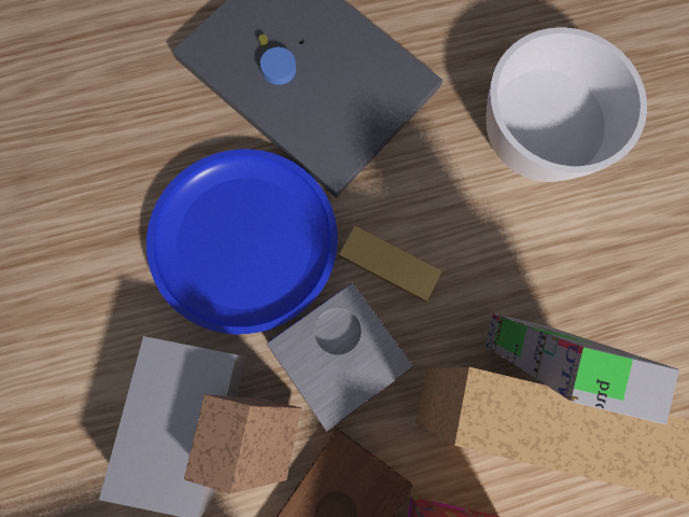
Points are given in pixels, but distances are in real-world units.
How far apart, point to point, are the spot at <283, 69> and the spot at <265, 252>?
0.138 m
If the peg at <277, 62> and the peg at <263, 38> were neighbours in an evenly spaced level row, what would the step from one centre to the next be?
0.025 m
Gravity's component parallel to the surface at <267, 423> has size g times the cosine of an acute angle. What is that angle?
21 degrees
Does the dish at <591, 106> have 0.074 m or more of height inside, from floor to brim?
no
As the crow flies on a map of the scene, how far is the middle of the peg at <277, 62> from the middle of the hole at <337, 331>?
0.205 m
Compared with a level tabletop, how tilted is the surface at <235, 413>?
21 degrees
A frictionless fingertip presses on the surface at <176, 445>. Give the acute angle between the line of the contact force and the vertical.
0 degrees
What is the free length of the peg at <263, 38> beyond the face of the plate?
0.006 m
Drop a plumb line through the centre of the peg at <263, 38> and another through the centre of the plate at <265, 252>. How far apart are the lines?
0.156 m
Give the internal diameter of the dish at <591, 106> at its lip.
0.102 m
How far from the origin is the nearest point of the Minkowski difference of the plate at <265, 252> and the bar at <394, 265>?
0.004 m
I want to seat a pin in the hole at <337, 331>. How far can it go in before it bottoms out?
0.011 m
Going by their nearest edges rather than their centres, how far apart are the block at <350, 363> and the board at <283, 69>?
0.069 m
